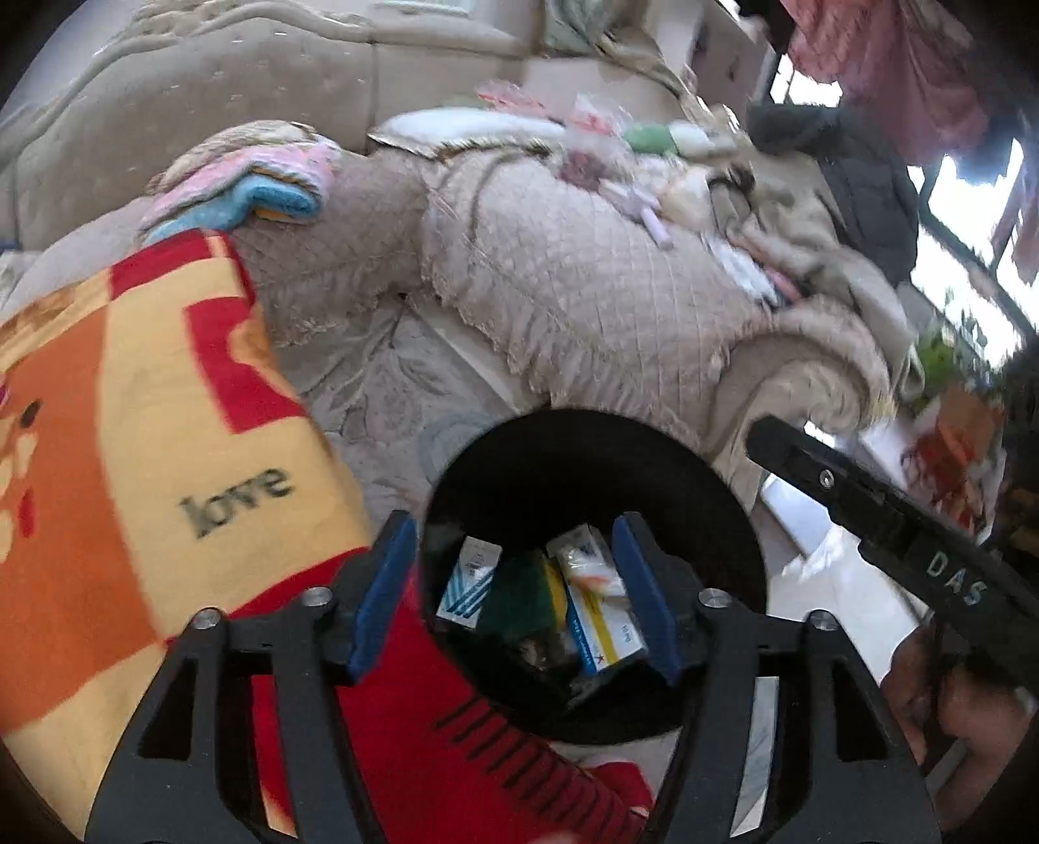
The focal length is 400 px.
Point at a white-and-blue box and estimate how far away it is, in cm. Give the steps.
Location: (469, 582)
Edges: (451, 575), (489, 589)
Apparent span = sqrt((489 - 451)^2 + (589 - 575)^2) = 40 px
True span ≈ 2.9 cm
Depth = focal length * true span / apparent span = 400 * 2.9 / 40 = 29.0 cm
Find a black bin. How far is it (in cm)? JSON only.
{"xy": [734, 520], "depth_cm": 22.9}
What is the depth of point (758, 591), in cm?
19.1
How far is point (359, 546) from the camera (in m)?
0.161
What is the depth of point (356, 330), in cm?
101.4
